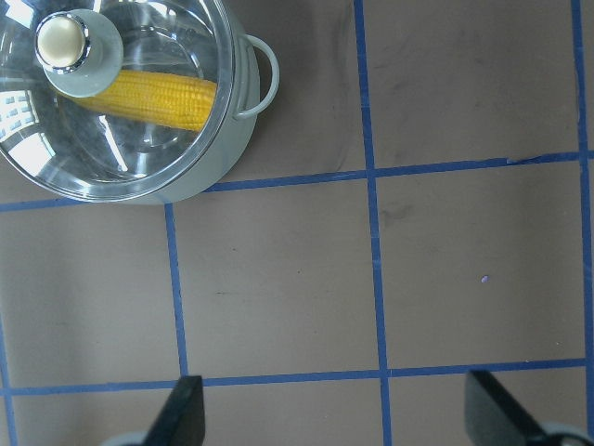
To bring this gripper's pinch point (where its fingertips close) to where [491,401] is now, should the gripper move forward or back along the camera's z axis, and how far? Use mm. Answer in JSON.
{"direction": "back", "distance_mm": 34}

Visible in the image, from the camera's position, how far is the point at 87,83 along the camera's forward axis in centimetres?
33.5

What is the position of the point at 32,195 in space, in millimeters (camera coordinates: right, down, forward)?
(-335, -31, 529)

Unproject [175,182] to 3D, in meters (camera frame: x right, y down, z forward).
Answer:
(-0.117, -0.035, 0.395)

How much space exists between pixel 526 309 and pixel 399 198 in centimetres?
19.4

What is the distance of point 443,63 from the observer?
479 millimetres

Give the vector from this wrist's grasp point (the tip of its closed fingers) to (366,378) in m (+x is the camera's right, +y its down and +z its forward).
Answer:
(0.065, 0.129, 0.353)

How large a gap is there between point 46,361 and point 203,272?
0.783ft

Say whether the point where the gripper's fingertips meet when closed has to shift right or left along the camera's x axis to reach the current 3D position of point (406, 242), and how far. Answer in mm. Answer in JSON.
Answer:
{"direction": "right", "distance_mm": 110}

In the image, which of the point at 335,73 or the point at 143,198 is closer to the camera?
the point at 143,198

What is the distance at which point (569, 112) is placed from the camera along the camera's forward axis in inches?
18.59

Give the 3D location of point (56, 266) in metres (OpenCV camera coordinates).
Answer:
(-0.307, 0.057, 0.533)

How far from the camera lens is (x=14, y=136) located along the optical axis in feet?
1.29

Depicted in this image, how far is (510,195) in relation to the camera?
48.4 cm

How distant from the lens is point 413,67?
0.48 m

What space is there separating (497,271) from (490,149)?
14.0 centimetres

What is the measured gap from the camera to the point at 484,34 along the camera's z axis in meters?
0.47

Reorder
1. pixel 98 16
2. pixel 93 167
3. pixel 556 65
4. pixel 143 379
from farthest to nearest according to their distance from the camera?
1. pixel 143 379
2. pixel 556 65
3. pixel 93 167
4. pixel 98 16

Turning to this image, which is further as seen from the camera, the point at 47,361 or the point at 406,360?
the point at 47,361

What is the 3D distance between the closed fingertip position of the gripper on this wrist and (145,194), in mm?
280

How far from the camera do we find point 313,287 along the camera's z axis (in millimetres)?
510

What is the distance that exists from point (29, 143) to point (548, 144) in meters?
0.54

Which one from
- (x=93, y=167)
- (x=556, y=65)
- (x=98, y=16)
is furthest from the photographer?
(x=556, y=65)

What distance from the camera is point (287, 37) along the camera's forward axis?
0.49 meters

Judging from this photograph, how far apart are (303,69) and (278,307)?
27.9 cm

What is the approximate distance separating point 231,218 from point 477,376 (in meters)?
0.40

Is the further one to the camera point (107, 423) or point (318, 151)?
point (107, 423)
